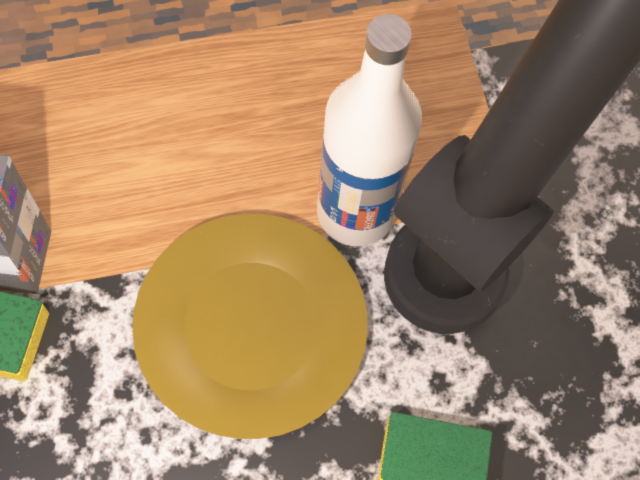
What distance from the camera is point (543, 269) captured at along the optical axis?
93.6 centimetres

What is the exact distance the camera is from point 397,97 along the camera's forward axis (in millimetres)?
729

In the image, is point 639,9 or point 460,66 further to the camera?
point 460,66

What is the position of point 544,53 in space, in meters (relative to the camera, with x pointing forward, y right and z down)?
(0.643, 0.145, -0.121)

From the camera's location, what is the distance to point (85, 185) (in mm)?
949

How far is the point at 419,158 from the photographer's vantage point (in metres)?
0.974

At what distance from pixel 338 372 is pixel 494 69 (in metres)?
0.360

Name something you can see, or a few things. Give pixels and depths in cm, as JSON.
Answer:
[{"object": "bottle", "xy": [369, 139], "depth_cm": 75.1}]

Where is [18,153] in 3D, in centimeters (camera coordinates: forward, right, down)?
(95.8, -29.1, -8.3)

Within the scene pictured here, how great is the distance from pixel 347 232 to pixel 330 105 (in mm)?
170

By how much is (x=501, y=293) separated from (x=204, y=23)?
1.077 m

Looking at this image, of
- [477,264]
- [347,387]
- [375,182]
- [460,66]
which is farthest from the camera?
[460,66]

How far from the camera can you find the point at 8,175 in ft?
2.581

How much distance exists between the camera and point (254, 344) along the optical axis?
89.4 centimetres

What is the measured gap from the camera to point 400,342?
905 millimetres

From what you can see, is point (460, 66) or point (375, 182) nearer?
point (375, 182)

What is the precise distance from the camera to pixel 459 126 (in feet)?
3.243

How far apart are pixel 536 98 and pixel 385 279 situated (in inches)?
11.70
